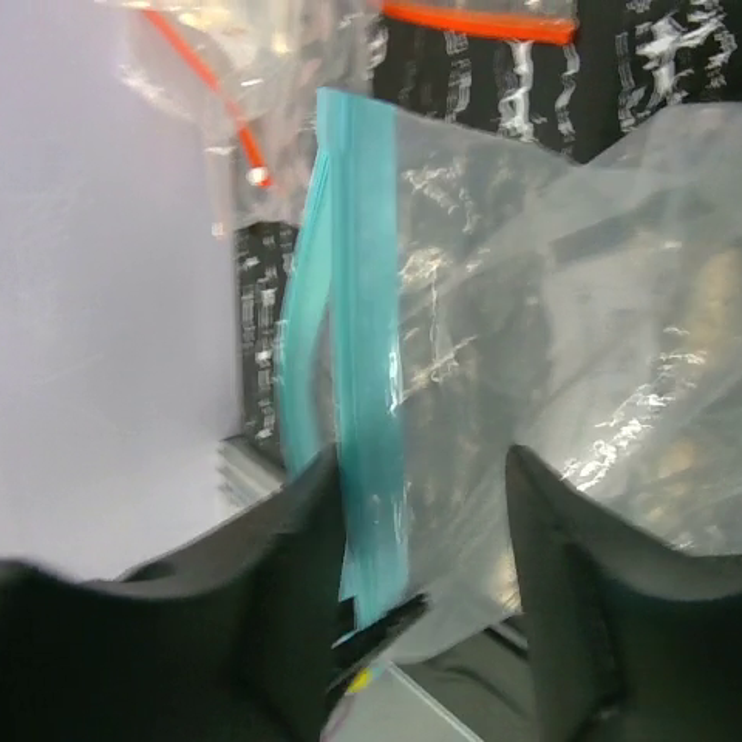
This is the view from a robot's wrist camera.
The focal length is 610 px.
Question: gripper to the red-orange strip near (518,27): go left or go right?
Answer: Right.

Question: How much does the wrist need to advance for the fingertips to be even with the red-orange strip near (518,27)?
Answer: 0.350 meters.

